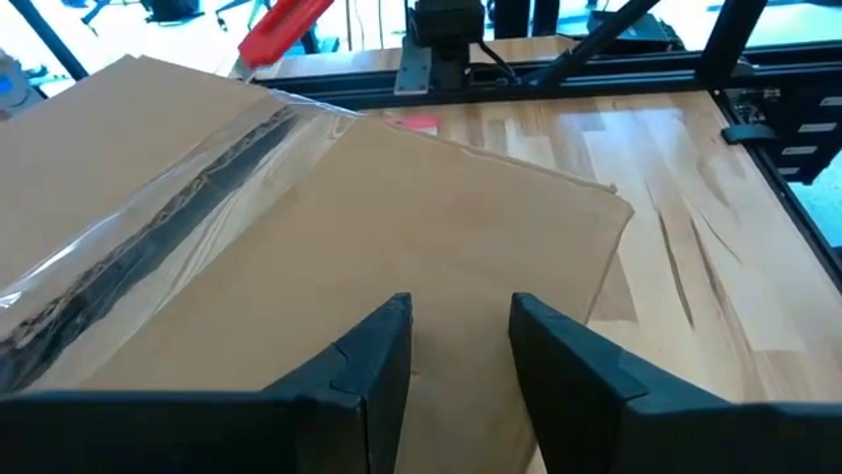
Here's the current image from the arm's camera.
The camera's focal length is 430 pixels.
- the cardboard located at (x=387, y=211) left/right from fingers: Left by 0.023 m.
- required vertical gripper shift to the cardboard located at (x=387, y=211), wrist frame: Up by 0.014 m.
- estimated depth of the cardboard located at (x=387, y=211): 0.150 m.
